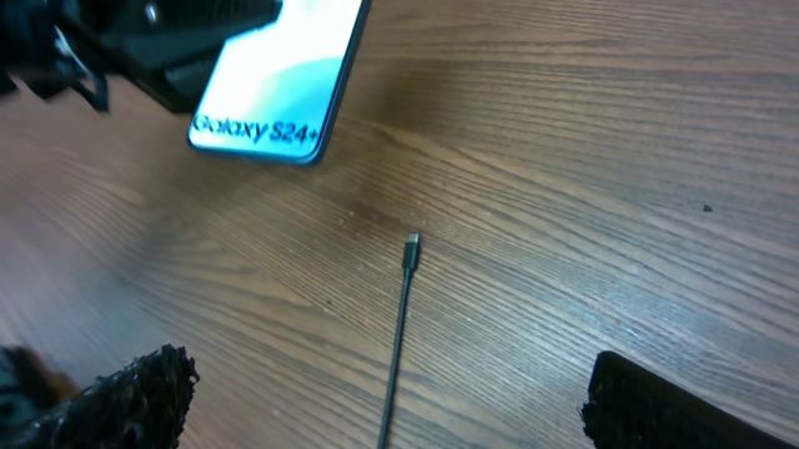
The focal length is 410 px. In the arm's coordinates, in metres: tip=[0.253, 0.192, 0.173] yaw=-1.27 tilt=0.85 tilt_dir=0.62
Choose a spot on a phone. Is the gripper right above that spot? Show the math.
Phone: pixel (265, 117)
Where the gripper would land: (492, 375)
Gap right in the image ≈ -0.085 m
Gap up in the image ≈ 0.118 m
Image right, in the arm's axes = (cos(yaw), sin(yaw)) = (cos(-1.27), sin(-1.27)) = (0.296, -0.955)
Image up, in the arm's axes = (-sin(yaw), cos(yaw)) = (0.955, 0.296)
Move = gap right · image right + gap up · image up = -0.085 · (0.296, -0.955) + 0.118 · (0.955, 0.296) = (0.088, 0.116) m
Target = tip + move = (0.253, 0.192) + (0.088, 0.116) = (0.341, 0.308) m
Distance to move = √(0.088² + 0.116²) = 0.146 m
Lined up (within 0.02 m)? 0.146 ≥ 0.02, so no
